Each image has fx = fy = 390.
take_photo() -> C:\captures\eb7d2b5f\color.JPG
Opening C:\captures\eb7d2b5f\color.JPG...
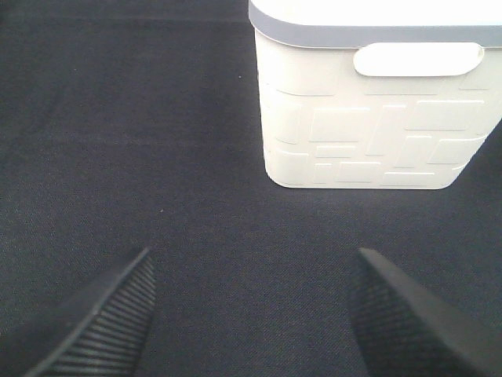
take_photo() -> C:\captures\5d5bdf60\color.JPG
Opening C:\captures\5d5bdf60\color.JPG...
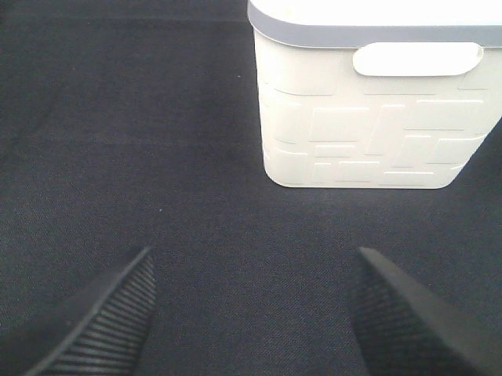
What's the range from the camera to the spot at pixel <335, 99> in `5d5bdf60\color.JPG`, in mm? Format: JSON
{"estimate_mm": 334}
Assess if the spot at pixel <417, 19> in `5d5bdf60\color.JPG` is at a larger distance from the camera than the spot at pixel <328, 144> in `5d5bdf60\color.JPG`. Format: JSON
{"estimate": false}
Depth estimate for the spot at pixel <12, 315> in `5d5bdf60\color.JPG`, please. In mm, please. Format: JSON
{"estimate_mm": 359}
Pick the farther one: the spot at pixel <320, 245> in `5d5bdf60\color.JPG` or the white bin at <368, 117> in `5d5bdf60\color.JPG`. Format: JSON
{"estimate": "spot at pixel <320, 245> in `5d5bdf60\\color.JPG`"}
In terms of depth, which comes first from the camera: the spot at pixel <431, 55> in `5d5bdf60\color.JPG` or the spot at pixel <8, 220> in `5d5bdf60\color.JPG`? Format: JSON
{"estimate": "spot at pixel <431, 55> in `5d5bdf60\\color.JPG`"}
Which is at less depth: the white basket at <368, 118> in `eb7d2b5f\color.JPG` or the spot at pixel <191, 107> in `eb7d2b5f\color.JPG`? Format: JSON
{"estimate": "white basket at <368, 118> in `eb7d2b5f\\color.JPG`"}
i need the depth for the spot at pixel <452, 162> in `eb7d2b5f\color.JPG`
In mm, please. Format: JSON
{"estimate_mm": 401}
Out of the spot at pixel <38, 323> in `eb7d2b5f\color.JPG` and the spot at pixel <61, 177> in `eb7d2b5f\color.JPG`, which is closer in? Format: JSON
{"estimate": "spot at pixel <38, 323> in `eb7d2b5f\\color.JPG`"}
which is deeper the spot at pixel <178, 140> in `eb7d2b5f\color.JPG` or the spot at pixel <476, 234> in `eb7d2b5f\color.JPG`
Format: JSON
{"estimate": "spot at pixel <178, 140> in `eb7d2b5f\\color.JPG`"}
